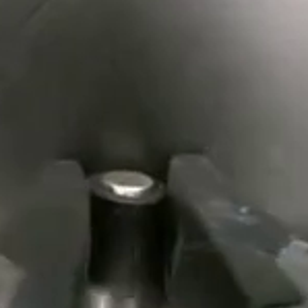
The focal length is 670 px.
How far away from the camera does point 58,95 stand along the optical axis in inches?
3.82

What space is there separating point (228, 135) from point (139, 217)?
0.02m

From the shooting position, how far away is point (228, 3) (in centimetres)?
9.5

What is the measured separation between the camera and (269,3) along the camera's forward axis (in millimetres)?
95

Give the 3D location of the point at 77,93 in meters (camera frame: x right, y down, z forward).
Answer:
(-0.011, -0.009, 0.097)

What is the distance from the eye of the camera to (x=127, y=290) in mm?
92

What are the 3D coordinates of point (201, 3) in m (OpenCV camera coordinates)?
(0.006, -0.021, 0.094)

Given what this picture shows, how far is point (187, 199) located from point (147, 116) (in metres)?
0.01

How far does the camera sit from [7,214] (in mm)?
102

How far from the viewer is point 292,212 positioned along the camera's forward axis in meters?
0.10

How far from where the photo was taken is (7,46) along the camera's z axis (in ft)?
0.31

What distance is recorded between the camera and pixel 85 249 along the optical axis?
0.08 meters

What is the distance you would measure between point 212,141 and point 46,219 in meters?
0.03

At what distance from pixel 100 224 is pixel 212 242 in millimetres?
18
